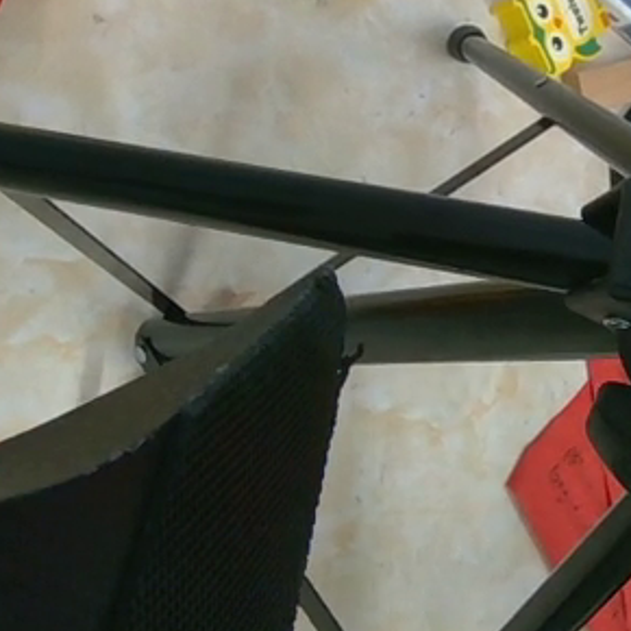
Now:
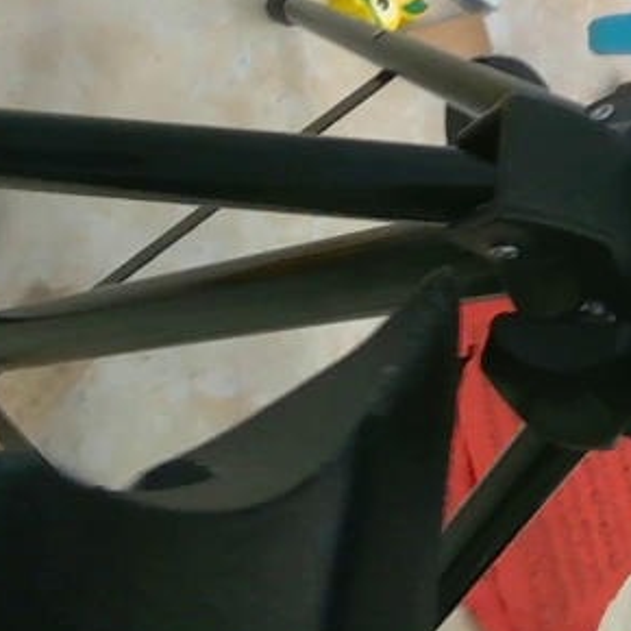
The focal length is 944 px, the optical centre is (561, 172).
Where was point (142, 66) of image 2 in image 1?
[332, 97]
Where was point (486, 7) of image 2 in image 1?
out of view
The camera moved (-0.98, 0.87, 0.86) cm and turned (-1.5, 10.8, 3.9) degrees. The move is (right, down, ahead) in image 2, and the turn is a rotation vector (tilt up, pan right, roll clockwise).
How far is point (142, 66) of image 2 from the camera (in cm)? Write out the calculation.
In image 1: (332, 97)
Lens distortion: small
With the camera's turn undone = (332, 97) rotated by (1.5, -10.8, -3.9) degrees = (125, 89)
Parallax in y = 89 − 66 = 23 px
Pixels from centre = 89 − 172 = -83 px
Depth = (focal length × move down − pixels from centre × move ahead) / parallax = (944 × 0.87 − (-83) × 0.86) / 23 = (821.28 − (-71.38)) / 23 = 892.66 / 23 = 38.8 cm
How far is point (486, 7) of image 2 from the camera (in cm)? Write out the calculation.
In image 1: out of view, so can't triangulate
Depth ≈ 57.2 cm
